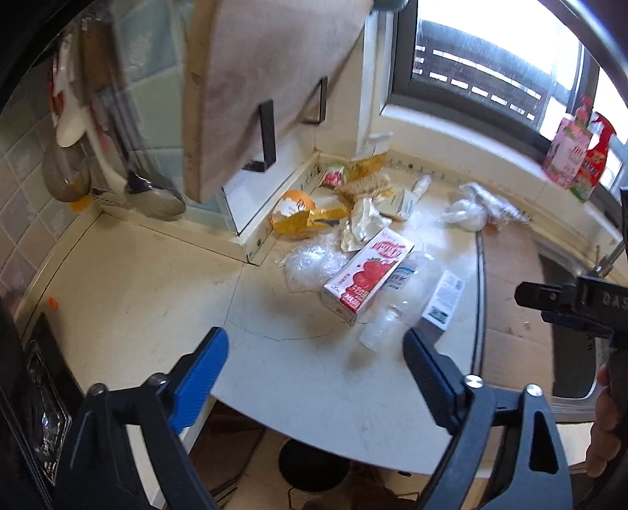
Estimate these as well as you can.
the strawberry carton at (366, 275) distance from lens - 0.284 m.
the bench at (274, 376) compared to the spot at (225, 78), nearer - The spot at (225, 78).
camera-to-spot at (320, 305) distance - 0.305 m.
